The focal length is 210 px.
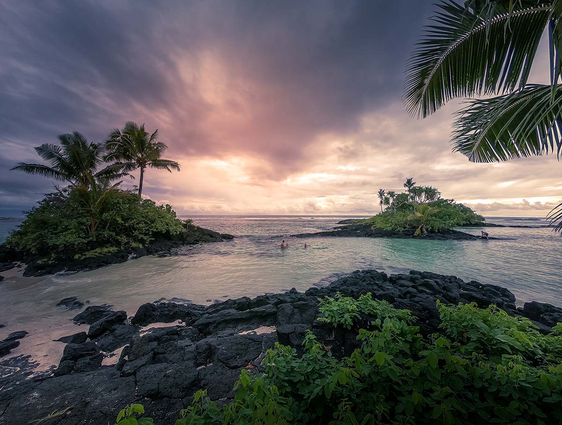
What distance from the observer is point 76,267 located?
11031 millimetres

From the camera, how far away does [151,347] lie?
3963 millimetres

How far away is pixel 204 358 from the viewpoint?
3670 mm

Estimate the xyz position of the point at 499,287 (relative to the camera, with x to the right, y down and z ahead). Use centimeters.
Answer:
(796, 274, 754)

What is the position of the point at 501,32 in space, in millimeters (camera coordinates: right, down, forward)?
(3296, -2697, 3090)

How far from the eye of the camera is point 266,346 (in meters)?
3.96

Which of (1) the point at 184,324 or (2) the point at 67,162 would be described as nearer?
(1) the point at 184,324

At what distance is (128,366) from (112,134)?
23.4 m

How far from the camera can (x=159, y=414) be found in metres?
2.56

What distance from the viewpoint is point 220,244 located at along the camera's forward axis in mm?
21594

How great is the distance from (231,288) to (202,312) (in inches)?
96.2

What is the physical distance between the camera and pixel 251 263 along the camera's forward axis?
12852mm

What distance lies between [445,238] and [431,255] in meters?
12.6

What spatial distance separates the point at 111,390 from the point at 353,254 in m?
15.1

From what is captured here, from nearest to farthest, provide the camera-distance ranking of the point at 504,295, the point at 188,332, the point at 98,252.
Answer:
the point at 188,332 → the point at 504,295 → the point at 98,252

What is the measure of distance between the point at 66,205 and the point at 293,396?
18423 mm

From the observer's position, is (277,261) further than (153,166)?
No

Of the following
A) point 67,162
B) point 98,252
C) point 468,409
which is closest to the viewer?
point 468,409

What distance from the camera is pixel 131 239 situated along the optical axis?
1534cm

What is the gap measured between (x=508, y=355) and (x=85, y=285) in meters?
12.2

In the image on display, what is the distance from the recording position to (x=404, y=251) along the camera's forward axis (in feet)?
55.3

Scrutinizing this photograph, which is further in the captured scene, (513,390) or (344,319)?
(344,319)

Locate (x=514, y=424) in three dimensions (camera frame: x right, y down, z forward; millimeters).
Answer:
(1322, 1196, 1167)
